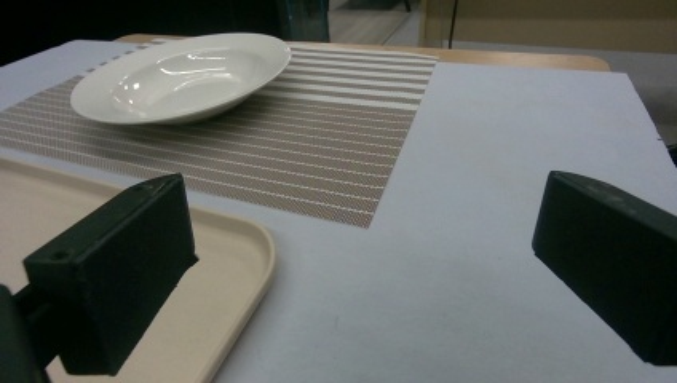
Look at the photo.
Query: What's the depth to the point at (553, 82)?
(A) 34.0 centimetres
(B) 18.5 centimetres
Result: A
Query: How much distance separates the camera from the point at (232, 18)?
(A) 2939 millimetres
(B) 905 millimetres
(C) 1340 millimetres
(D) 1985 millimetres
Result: C
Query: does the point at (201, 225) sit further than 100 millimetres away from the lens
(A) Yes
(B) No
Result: A
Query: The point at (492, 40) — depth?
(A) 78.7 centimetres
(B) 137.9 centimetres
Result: B
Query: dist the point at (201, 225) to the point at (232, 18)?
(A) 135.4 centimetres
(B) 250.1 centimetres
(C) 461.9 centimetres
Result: A
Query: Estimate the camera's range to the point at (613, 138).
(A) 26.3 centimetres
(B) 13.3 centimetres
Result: A
